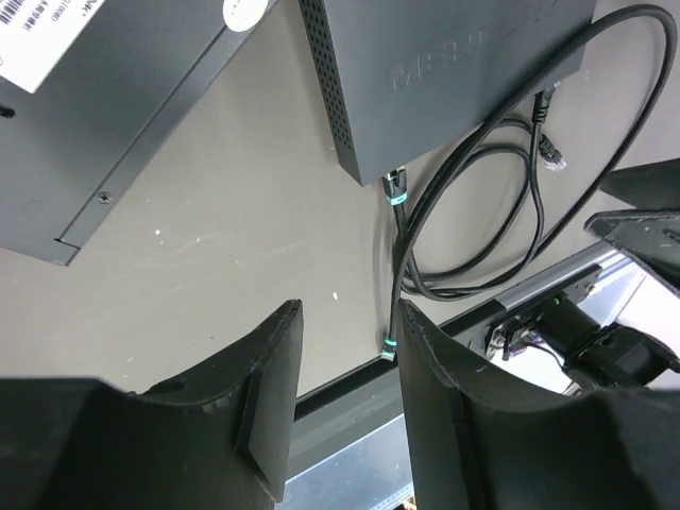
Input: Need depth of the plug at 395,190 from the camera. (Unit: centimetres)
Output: 24.9 centimeters
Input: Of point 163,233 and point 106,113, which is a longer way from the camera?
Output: point 163,233
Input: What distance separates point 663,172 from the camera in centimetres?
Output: 22.6 centimeters
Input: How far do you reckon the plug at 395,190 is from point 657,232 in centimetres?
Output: 13.6 centimeters
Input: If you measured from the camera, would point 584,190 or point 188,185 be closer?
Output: point 188,185
